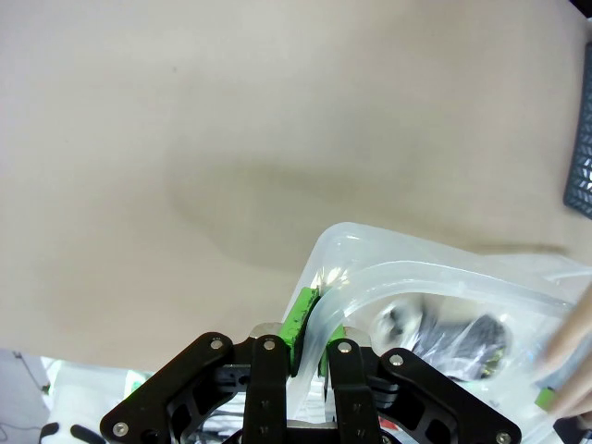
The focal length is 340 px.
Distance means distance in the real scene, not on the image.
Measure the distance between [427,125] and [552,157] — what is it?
0.24 m

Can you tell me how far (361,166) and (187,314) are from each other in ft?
0.78

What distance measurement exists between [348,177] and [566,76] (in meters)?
0.38

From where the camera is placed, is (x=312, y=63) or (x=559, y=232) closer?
(x=312, y=63)

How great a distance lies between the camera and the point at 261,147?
0.973ft

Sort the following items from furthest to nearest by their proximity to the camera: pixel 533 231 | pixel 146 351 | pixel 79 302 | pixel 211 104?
pixel 533 231
pixel 146 351
pixel 79 302
pixel 211 104

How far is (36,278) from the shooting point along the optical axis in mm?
288

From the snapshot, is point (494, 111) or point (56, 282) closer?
point (56, 282)

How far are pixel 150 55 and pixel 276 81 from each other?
0.377 ft

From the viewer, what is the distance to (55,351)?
32.4 cm

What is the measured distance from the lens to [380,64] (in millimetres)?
289

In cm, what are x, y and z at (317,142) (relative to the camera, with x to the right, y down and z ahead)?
(2.0, -7.8, 30.5)

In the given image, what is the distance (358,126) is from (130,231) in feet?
0.79

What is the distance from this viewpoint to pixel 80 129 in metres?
0.25

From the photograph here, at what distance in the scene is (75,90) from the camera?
0.24 m

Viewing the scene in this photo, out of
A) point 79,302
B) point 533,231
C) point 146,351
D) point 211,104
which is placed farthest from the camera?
point 533,231

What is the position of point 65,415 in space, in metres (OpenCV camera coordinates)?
(-0.334, 0.273, 0.346)

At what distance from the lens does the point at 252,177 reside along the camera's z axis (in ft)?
1.00

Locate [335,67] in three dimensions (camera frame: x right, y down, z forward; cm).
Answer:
(3.6, -14.5, 28.2)

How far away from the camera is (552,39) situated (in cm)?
31.1

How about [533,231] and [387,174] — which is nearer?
[387,174]

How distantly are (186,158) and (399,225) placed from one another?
23.0cm

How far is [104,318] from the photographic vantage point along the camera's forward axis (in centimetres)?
32.3
